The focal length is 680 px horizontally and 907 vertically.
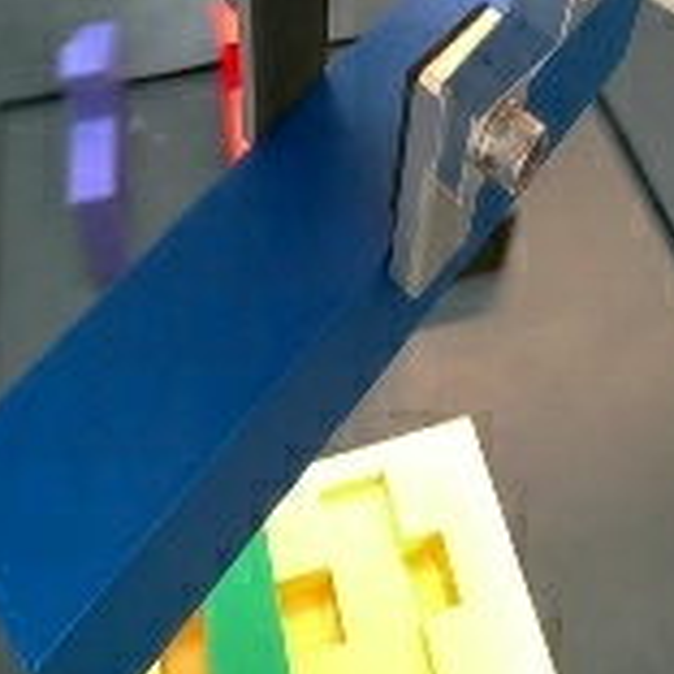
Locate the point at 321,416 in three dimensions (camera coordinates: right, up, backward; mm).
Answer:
(-4, -14, -156)

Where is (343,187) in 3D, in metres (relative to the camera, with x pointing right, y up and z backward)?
(0.001, 0.027, -0.160)

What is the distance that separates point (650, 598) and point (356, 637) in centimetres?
19.5

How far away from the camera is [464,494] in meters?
0.391

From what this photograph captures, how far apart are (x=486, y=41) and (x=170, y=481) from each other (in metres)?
0.084

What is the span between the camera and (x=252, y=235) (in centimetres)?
15.4

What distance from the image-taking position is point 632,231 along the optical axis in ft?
1.829

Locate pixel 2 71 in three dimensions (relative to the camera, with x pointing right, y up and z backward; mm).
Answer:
(-302, 180, -590)

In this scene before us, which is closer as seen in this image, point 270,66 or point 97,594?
point 97,594

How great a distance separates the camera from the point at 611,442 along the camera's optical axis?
0.471 metres

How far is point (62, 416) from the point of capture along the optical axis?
0.437 ft

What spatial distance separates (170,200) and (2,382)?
0.170 m

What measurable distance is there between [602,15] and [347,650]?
257 millimetres

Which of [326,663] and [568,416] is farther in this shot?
[568,416]

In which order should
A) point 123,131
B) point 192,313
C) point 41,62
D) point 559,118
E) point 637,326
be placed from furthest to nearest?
point 41,62 → point 123,131 → point 637,326 → point 559,118 → point 192,313

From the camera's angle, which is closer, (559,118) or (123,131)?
(559,118)

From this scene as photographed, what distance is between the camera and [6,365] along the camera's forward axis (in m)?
0.479

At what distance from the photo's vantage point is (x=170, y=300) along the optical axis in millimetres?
146

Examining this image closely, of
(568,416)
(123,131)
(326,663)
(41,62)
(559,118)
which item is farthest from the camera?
(41,62)

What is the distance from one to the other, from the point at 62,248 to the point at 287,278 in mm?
435

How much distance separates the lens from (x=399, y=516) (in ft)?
1.257

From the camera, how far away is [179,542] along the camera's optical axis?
0.431ft
